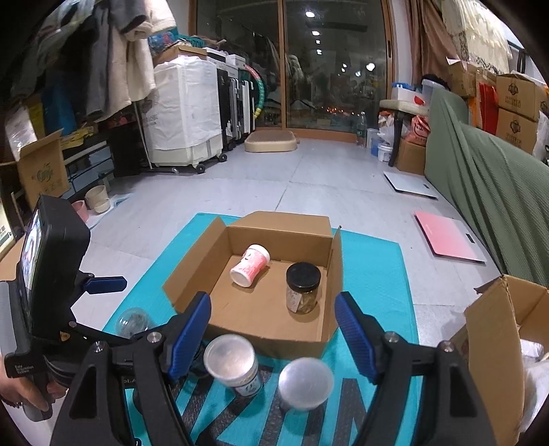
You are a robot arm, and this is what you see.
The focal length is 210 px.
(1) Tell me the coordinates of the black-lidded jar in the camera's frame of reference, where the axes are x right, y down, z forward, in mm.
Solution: (47, 77, 319)
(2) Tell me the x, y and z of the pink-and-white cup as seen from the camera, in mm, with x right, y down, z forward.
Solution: (-43, 53, 406)
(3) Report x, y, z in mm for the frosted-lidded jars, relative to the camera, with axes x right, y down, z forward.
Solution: (-46, 133, 200)
